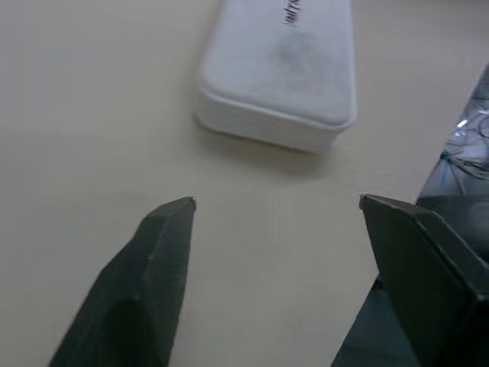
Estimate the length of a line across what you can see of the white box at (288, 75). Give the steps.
Real size ≈ 8.2 cm
Opposite edges: (199, 75), (353, 75)
Size in pixels = 353 - 199 = 154 px
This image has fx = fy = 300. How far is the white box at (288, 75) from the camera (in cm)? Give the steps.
Distance = focal length * real size / size in pixels = 300 * 8.2 / 154 = 16.0 cm
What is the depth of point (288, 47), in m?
0.162
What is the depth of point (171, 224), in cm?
7.5
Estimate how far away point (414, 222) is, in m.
0.070
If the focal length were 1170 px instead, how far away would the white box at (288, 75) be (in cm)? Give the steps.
Distance = focal length * real size / size in pixels = 1170 * 8.2 / 154 = 62.3 cm
